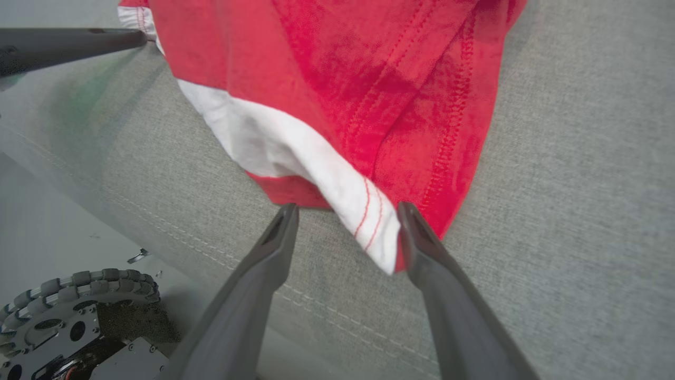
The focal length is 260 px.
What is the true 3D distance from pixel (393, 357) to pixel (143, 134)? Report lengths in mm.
199 mm

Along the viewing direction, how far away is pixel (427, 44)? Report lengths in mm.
122 mm

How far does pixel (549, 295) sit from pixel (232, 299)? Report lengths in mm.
114 mm

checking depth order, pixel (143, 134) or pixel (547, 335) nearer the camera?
pixel (547, 335)

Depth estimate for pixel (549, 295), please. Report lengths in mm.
97 mm

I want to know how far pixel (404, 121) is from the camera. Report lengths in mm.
127 mm

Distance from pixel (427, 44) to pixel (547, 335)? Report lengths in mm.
132 mm

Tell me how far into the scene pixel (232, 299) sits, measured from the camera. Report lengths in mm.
67 mm

